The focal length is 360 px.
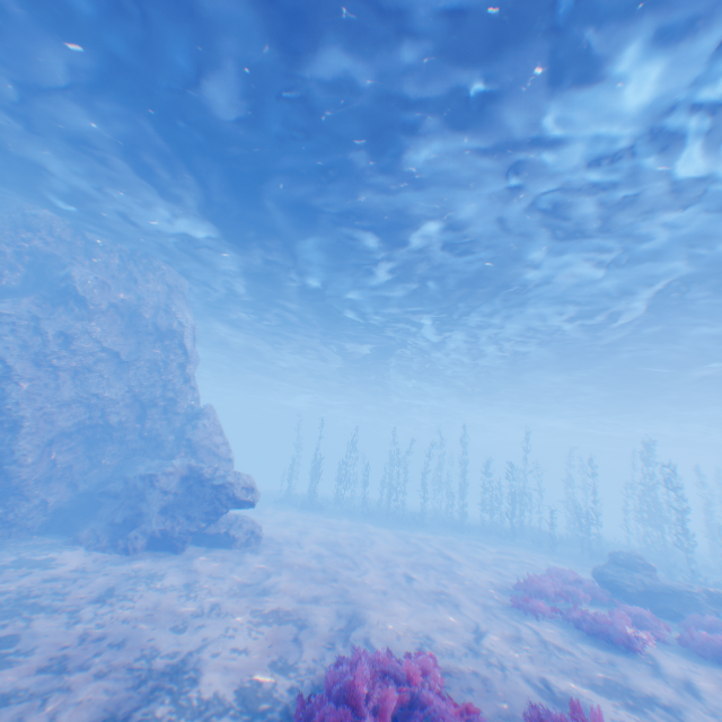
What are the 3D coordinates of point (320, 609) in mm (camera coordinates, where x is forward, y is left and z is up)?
(9500, 1054, -6546)

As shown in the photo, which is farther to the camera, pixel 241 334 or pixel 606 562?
pixel 241 334

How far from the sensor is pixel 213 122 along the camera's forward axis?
412 inches

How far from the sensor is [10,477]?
12.4 metres

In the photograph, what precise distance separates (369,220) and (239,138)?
5.11 metres

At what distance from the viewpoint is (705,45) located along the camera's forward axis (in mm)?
7387

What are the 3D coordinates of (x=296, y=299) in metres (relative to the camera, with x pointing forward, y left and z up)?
(21.30, 3.83, 3.63)

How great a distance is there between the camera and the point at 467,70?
329 inches

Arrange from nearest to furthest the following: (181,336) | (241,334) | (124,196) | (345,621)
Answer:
(345,621) < (124,196) < (181,336) < (241,334)

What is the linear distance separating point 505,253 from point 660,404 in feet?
99.6

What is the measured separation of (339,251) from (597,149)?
9.67m

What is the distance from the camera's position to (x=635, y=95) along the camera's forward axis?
27.7 feet

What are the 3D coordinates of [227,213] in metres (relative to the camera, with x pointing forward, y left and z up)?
(14.41, 5.34, 5.88)

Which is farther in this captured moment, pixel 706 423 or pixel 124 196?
pixel 706 423

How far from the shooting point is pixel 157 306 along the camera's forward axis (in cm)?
1781

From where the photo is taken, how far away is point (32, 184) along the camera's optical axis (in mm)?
14109

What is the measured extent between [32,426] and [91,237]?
9.27m

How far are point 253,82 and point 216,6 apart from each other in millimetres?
1614

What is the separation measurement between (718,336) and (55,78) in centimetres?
2985

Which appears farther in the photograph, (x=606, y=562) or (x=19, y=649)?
(x=606, y=562)

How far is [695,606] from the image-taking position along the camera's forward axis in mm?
12562

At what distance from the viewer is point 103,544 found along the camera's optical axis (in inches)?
489

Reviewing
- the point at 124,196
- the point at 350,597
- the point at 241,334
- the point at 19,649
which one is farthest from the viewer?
the point at 241,334
